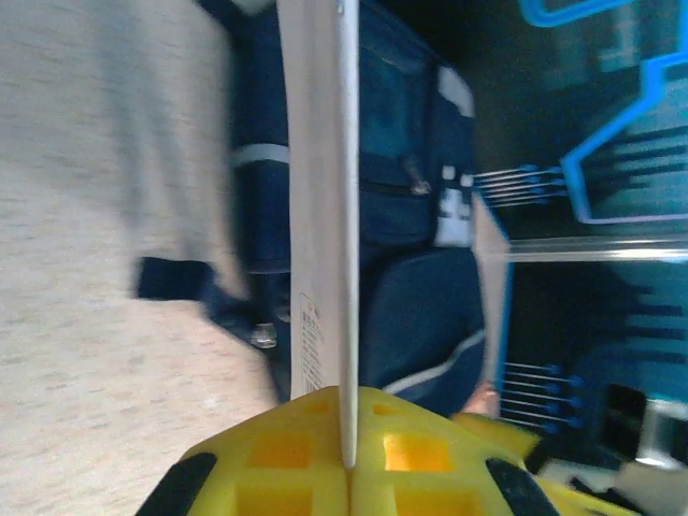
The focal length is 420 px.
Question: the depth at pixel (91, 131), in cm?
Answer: 22.2 centimeters

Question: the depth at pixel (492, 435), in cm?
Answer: 28.8 centimeters

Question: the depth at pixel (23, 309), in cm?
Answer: 19.5 centimeters

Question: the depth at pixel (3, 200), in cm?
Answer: 19.0 centimeters

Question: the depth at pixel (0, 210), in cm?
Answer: 18.9 centimeters

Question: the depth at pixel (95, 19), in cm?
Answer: 22.4 centimeters

